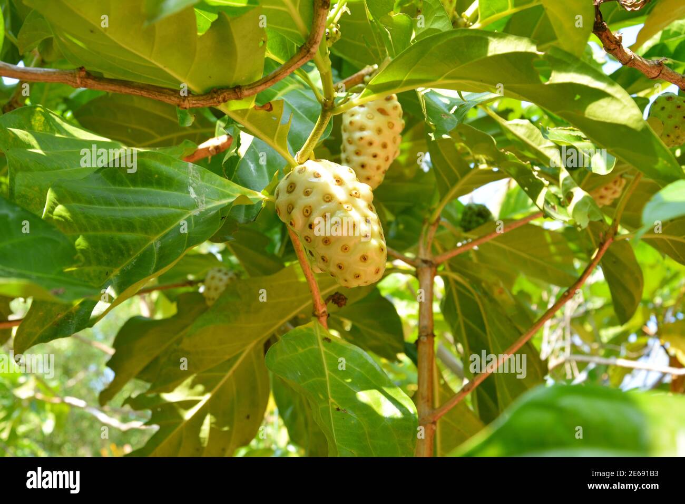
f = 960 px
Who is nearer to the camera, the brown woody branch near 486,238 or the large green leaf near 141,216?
The large green leaf sits closer.

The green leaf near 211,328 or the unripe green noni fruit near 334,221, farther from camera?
The farther one is the green leaf.

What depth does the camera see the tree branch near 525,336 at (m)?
The depth is 0.626 m.

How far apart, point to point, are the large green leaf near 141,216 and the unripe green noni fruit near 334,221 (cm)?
About 10.6 cm apart.

